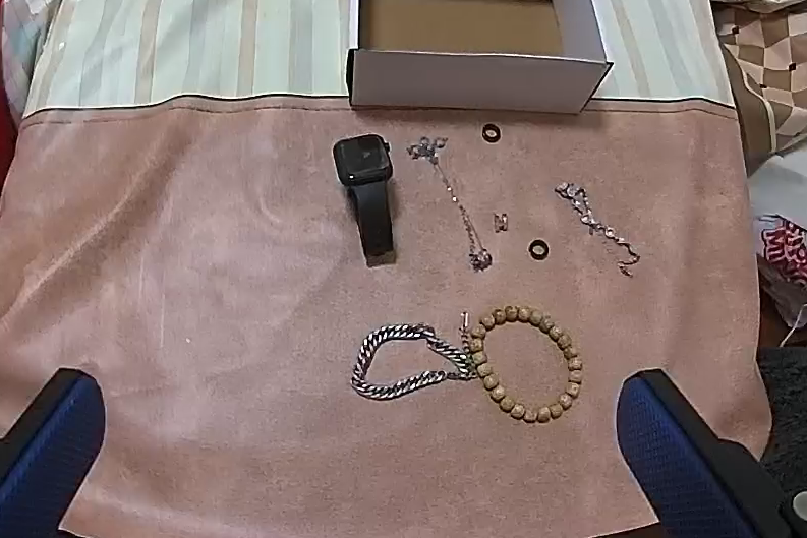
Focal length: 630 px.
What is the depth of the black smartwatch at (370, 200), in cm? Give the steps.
Actual size ≈ 7.6 cm
Endpoints: (358, 136), (381, 255)
Size in pixels = sqrt((381 - 358)^2 + (255 - 136)^2) = 121 px
Distance = focal length * actual size / size in pixels = 630 * 7.6 / 121 = 39.6 cm
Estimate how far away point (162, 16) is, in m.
0.474
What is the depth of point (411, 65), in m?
0.405
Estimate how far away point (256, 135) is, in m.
0.437
